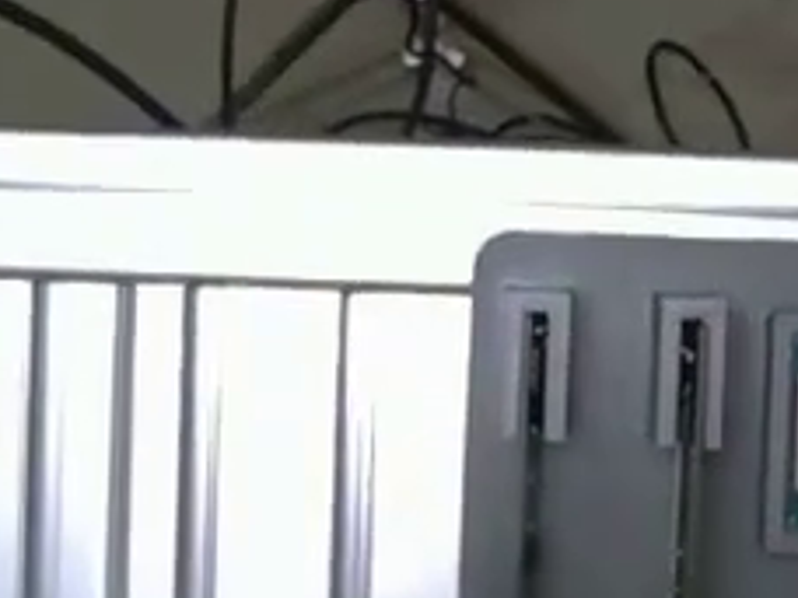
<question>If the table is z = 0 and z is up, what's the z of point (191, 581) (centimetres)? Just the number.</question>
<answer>0.0</answer>
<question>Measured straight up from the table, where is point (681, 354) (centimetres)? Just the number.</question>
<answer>2.4</answer>
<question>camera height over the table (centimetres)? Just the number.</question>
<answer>34.7</answer>
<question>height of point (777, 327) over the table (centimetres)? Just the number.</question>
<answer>1.5</answer>
